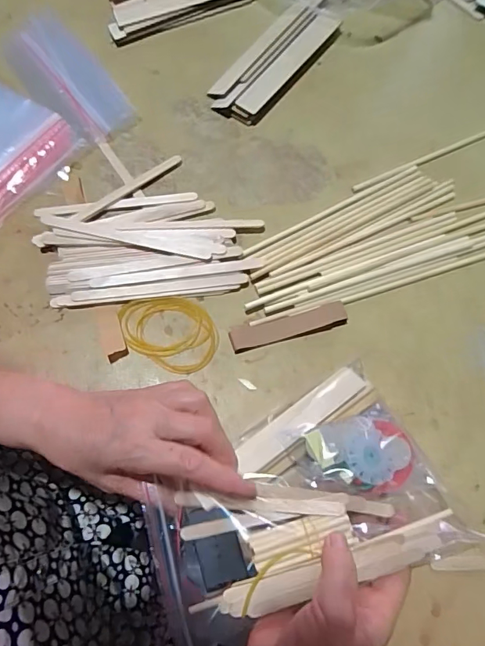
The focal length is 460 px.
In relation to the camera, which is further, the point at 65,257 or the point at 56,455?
the point at 65,257

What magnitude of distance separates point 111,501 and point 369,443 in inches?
13.31

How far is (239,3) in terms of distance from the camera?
1.843 ft

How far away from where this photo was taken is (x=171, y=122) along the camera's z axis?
1.639ft

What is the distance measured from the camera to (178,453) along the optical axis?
29.3cm

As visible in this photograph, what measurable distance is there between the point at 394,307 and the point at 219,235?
0.170 metres

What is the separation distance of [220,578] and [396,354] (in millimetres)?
236

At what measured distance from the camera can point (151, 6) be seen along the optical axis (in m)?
0.544

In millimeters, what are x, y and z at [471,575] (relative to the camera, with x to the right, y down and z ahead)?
(168, 191, 335)

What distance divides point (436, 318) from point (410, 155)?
172mm

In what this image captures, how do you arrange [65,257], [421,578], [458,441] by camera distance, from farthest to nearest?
1. [65,257]
2. [458,441]
3. [421,578]

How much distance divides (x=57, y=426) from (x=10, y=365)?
102 millimetres

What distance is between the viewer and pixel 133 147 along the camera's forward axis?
484mm

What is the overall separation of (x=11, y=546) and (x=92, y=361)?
162 mm

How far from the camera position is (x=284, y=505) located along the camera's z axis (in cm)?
31.8

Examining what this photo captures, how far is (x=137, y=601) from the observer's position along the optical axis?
47.4 centimetres

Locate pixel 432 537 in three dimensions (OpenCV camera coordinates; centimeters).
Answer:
(12.9, 15.1, 31.1)

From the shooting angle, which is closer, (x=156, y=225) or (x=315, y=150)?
(x=156, y=225)

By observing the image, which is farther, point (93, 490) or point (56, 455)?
point (93, 490)

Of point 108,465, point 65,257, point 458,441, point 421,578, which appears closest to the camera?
point 108,465

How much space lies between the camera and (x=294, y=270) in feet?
1.399

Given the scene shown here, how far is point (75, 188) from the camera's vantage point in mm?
458

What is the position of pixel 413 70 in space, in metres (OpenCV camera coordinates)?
(0.178, -0.262, 0.546)
